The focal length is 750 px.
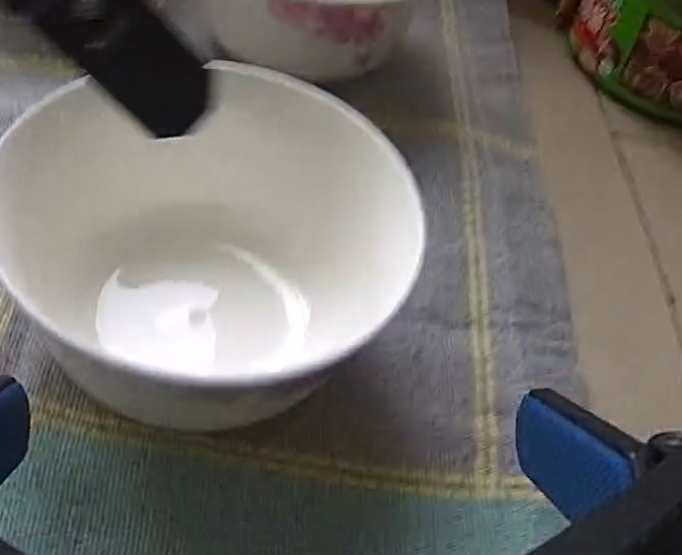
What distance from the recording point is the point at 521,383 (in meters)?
0.231

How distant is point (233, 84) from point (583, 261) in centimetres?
15.1

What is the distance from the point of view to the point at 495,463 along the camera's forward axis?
0.210 meters

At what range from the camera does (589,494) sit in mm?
107

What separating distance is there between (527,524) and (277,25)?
7.76 inches

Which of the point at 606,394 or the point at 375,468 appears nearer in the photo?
the point at 375,468

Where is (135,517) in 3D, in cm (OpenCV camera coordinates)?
(-5.1, 6.2, 18.0)

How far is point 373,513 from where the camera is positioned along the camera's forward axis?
19.3 cm

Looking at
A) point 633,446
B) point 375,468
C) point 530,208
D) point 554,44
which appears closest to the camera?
point 633,446

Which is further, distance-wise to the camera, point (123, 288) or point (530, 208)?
point (530, 208)

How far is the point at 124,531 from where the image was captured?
0.580ft

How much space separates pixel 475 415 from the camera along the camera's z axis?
0.220 metres

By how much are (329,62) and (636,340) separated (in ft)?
0.525

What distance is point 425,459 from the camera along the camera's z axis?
0.207m

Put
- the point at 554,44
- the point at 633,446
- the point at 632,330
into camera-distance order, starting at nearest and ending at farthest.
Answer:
1. the point at 633,446
2. the point at 632,330
3. the point at 554,44

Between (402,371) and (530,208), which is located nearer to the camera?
(402,371)

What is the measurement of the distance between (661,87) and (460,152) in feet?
0.415

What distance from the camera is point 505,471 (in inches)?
8.22

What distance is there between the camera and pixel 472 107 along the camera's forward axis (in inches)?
12.82

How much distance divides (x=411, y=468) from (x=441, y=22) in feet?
0.818

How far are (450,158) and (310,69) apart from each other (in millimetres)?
67

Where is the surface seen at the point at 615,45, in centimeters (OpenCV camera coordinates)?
(14.0, -11.3, 34.8)

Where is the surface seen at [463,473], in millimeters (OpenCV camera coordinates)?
(35, 55, 206)
